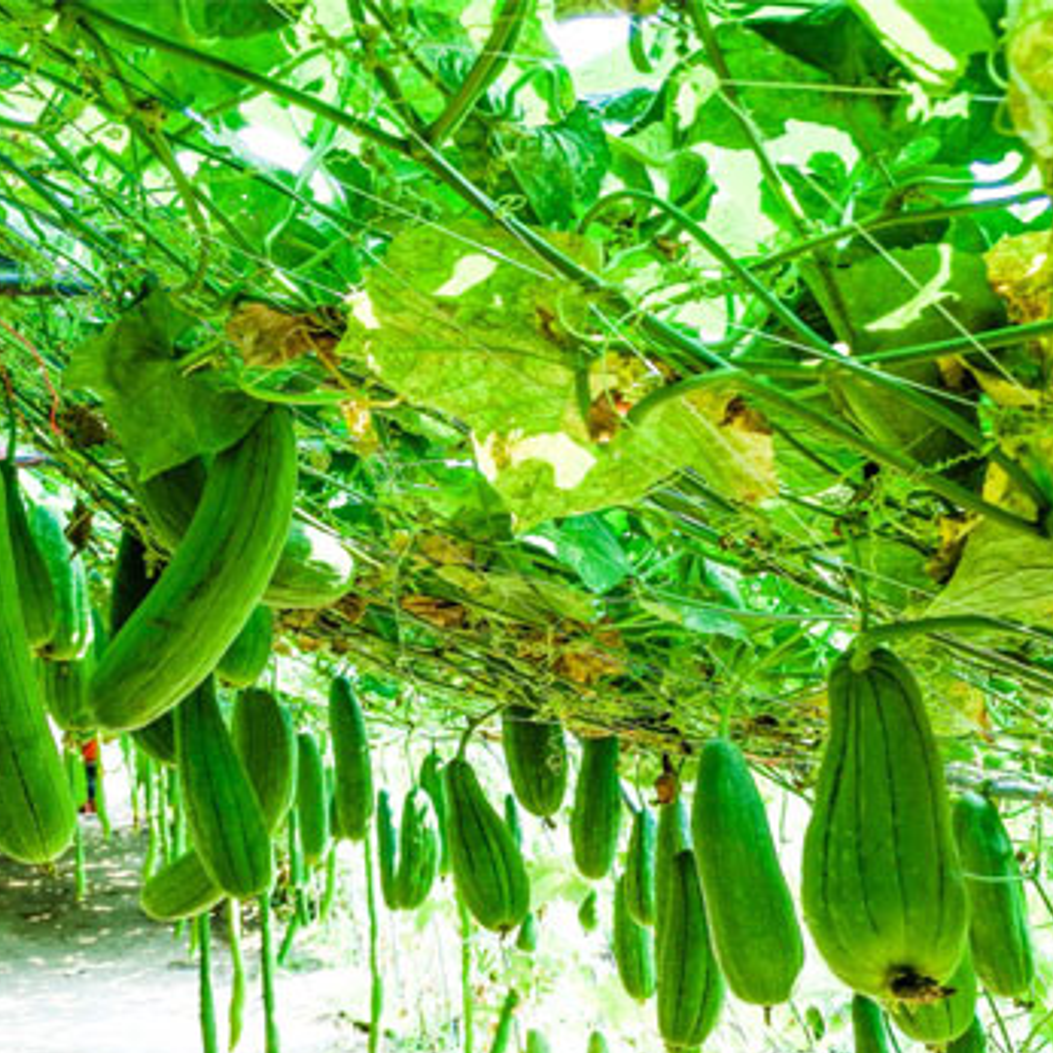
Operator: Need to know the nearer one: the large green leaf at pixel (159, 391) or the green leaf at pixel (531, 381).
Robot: The green leaf.
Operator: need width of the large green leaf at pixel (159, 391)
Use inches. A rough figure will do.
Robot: 5 inches.
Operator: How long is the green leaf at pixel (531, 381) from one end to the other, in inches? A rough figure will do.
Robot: 11 inches.
